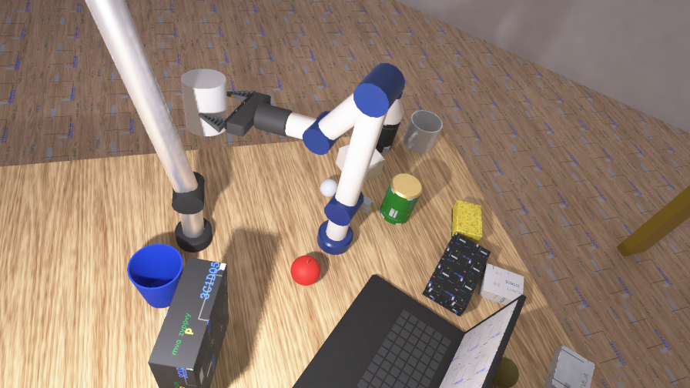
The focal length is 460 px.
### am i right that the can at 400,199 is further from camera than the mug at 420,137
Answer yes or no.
No

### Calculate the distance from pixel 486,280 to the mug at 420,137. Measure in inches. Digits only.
16.4

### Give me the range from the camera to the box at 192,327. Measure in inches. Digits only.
25.1

